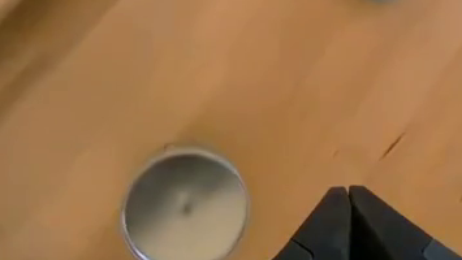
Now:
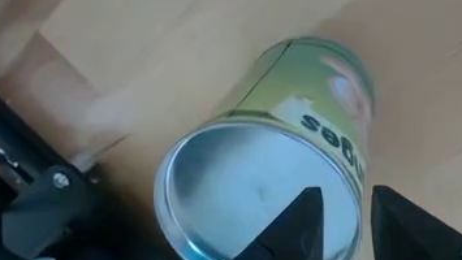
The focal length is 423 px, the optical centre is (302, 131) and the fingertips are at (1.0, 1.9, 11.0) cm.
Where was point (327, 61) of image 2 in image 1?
[199, 151]
